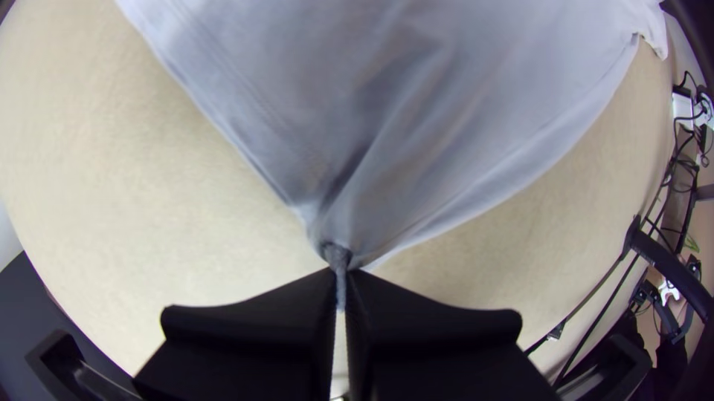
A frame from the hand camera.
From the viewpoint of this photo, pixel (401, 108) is 9.7 centimeters away.
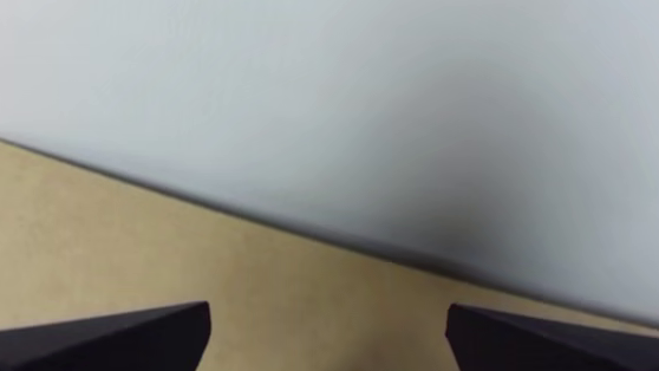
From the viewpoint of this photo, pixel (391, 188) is 23.3 centimeters away.
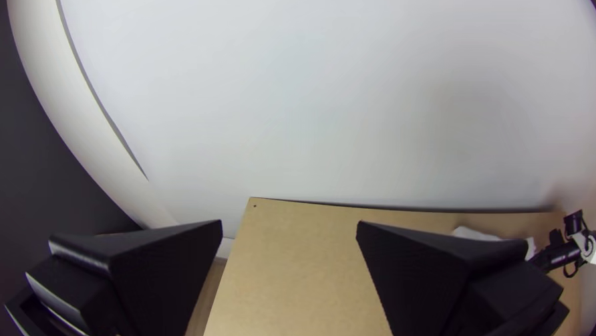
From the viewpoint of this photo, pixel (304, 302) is 42.5 centimeters away.
